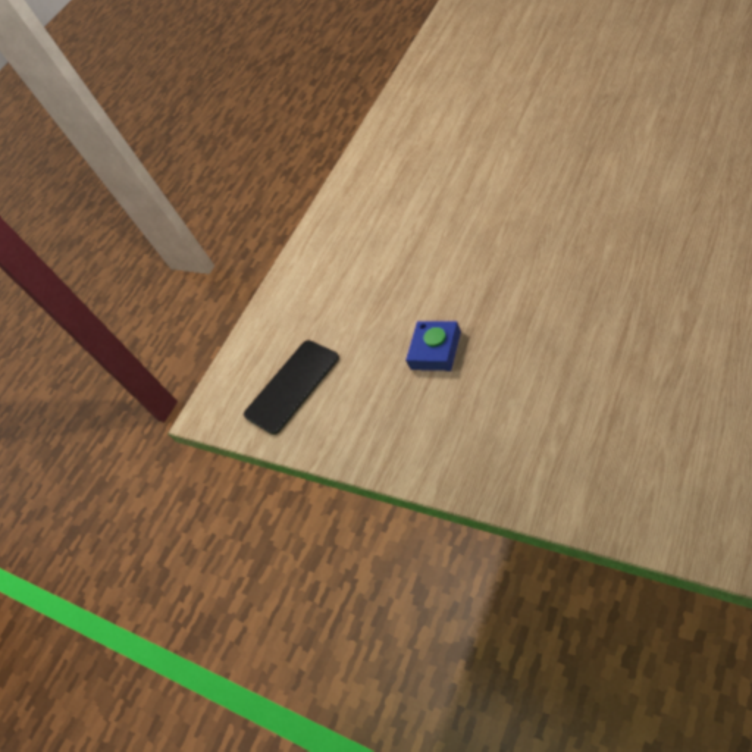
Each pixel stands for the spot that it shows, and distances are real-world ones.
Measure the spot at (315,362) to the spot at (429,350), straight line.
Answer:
18.7 cm
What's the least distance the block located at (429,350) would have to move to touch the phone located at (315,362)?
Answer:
11.9 cm
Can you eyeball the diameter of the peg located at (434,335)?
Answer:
3.1 cm
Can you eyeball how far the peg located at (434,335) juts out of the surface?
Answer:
0.6 cm
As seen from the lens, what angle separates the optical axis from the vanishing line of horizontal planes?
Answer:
49°
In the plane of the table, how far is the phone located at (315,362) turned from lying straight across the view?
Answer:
51°
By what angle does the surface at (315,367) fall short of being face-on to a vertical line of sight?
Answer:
1°
